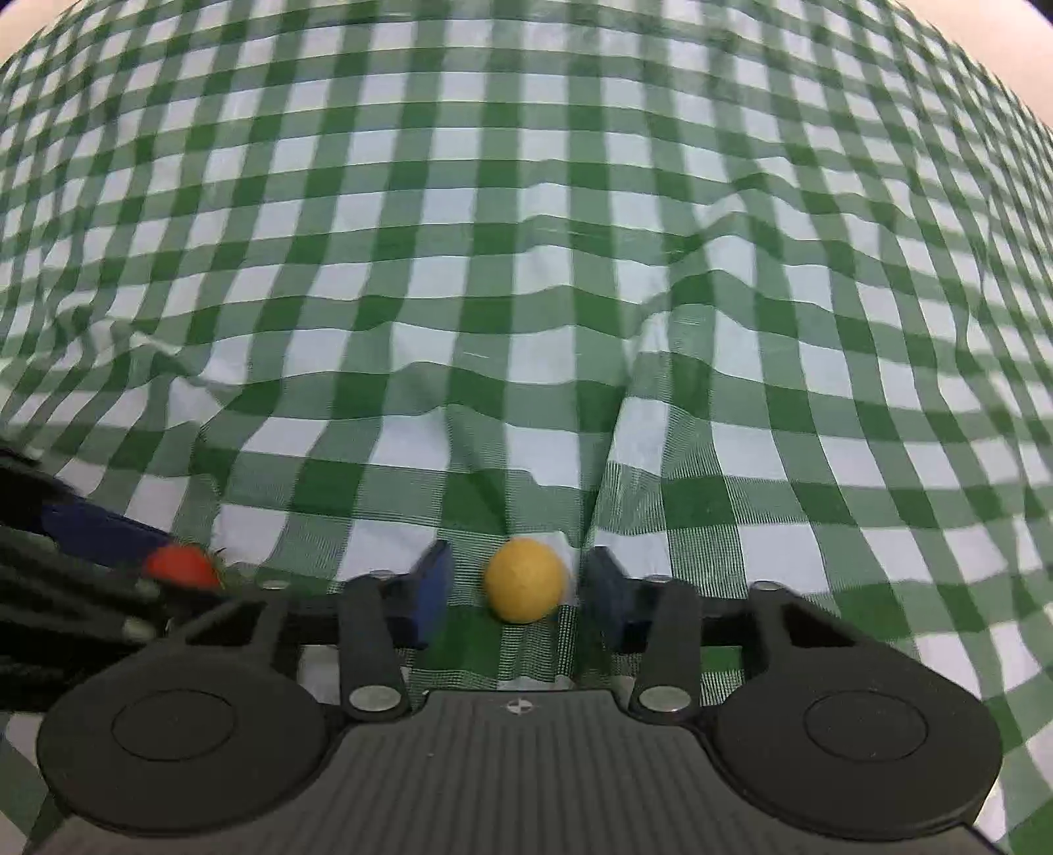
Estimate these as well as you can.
Is the red cherry tomato at (x=177, y=562) to the right of the small yellow fruit at (x=524, y=580) or to the left of it, in the image? Answer in JSON.
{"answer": "left"}
Is the small yellow fruit at (x=524, y=580) narrow enough to fit between the fingers when they open to 1 cm? Answer in JSON.
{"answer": false}
